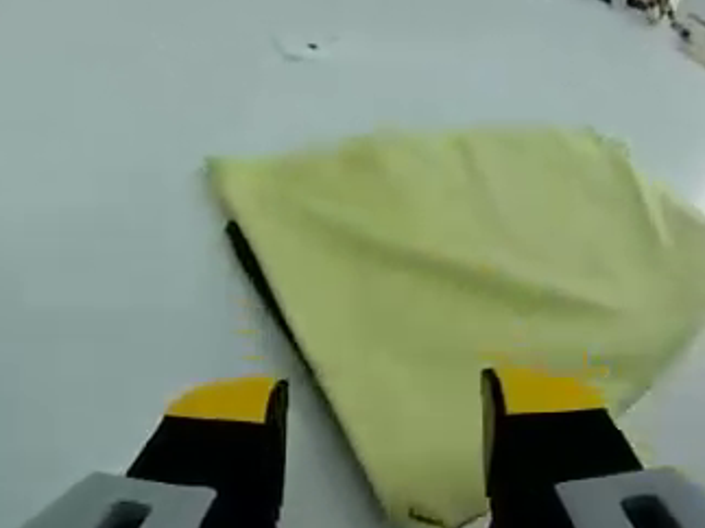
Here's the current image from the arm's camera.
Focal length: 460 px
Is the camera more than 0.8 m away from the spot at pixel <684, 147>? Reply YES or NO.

NO

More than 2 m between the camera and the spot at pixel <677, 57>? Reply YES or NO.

NO

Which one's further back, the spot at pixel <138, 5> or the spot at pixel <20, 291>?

The spot at pixel <138, 5>

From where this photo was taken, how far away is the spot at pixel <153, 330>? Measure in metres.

Roughly 0.182 m

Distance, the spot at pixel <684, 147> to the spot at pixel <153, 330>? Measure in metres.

Roughly 0.586 m

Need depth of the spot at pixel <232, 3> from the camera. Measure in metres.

Roughly 0.430 m

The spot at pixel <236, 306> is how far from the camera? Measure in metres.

Roughly 0.200 m

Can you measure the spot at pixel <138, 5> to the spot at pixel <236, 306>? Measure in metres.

Roughly 0.372 m

